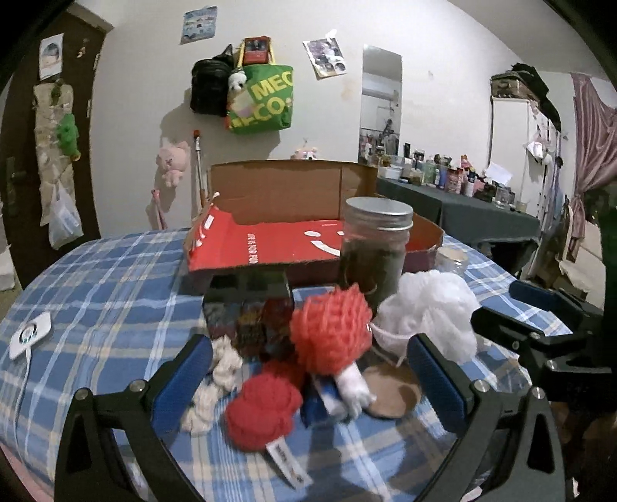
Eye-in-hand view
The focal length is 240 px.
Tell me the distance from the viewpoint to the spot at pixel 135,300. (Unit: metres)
0.244 metres.

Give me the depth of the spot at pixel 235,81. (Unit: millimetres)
796 millimetres.

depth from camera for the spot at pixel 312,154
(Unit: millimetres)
1229 millimetres.

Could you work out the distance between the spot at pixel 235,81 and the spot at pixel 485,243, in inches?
67.1 inches.

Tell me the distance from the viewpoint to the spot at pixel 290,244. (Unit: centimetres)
41.0 centimetres.

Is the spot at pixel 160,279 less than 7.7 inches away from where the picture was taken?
No.

